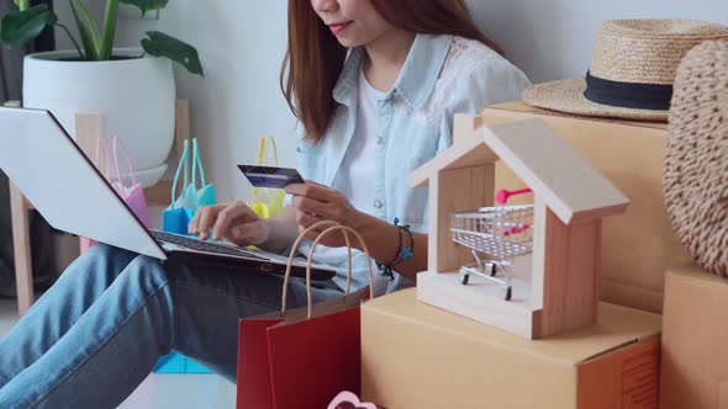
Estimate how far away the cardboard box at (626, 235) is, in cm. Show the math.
Endpoints: (518, 102), (658, 312)
Physical size ≈ 30.6 cm
Size in pixels = √((658 - 518)² + (312 - 102)²) = 252 px
Focal length ≈ 1720 px
Distance from the camera = focal length × physical size / size in pixels = 1720 × 30.6 / 252 = 208.9 cm
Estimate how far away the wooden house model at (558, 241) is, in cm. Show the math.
Endpoints: (527, 119), (527, 338)
Physical size ≈ 25.4 cm
Size in pixels = 338 - 119 = 219 px
Distance from the camera = focal length × physical size / size in pixels = 1720 × 25.4 / 219 = 199.5 cm
